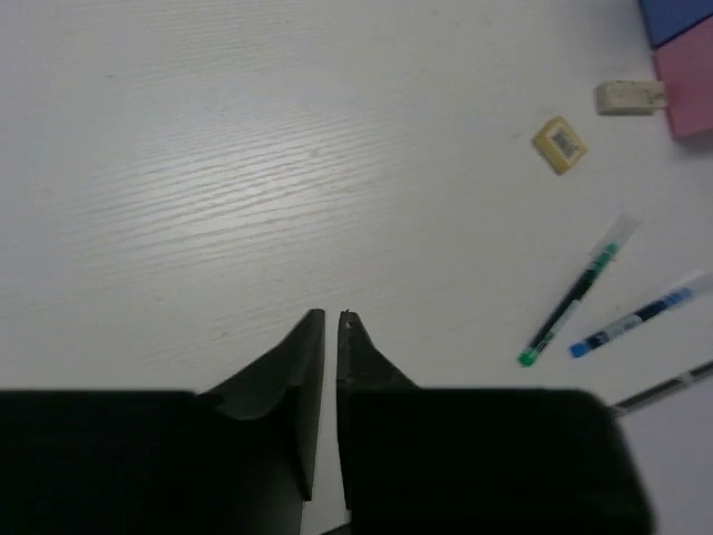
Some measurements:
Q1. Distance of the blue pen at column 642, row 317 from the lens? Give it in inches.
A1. 12.7 inches

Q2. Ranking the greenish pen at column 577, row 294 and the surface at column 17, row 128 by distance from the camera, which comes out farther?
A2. the greenish pen at column 577, row 294

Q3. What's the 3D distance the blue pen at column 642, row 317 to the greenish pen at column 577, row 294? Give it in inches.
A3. 2.4 inches

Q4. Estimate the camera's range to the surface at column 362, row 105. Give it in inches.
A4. 11.2 inches

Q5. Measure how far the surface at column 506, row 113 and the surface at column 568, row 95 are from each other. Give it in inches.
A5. 2.2 inches

